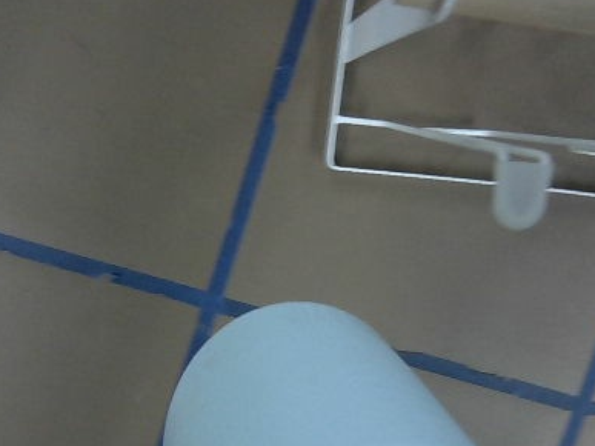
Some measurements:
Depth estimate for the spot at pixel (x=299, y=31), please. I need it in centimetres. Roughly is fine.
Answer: 40 centimetres
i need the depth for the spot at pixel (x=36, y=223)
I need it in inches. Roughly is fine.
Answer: 15 inches
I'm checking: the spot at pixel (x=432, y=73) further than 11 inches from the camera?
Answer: yes
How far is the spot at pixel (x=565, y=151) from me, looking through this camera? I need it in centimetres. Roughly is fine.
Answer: 42 centimetres
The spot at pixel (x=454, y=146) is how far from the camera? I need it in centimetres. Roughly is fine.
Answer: 41 centimetres
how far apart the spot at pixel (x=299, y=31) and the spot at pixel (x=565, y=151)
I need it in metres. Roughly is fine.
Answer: 0.17 metres
